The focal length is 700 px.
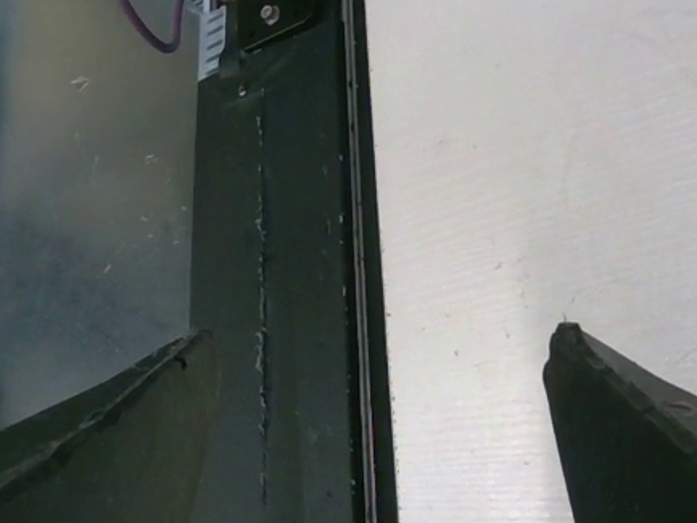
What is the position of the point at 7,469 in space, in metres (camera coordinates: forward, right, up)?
(0.077, -0.037, -0.022)

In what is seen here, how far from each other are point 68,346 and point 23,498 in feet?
1.711

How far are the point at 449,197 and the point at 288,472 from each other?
18.2 cm

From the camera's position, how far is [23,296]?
61.3cm

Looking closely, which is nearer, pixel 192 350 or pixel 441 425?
pixel 192 350

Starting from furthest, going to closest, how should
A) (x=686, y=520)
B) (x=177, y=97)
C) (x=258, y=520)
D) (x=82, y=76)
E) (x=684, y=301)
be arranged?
(x=82, y=76), (x=177, y=97), (x=258, y=520), (x=684, y=301), (x=686, y=520)

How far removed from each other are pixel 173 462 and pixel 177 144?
43.7 centimetres

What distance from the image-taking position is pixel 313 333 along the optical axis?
0.412 meters

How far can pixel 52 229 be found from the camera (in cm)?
60.8

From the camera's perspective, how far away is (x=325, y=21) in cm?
46.0

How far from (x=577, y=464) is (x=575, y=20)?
0.289m

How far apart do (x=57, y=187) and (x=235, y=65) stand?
0.721 feet

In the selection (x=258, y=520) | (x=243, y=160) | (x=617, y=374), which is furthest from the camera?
(x=243, y=160)

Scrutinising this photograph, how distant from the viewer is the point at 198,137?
511mm

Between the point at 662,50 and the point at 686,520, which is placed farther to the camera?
the point at 662,50

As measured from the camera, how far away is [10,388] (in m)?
0.594

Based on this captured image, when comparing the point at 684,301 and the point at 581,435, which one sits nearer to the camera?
the point at 581,435

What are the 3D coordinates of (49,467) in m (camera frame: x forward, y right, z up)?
(0.079, -0.033, -0.023)

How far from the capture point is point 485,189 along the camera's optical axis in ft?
1.190

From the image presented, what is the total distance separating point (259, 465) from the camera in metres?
0.415

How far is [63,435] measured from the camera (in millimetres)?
89

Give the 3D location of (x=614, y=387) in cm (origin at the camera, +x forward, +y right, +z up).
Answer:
(10.4, 4.1, -1.9)

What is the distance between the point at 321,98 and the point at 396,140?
7.2 cm
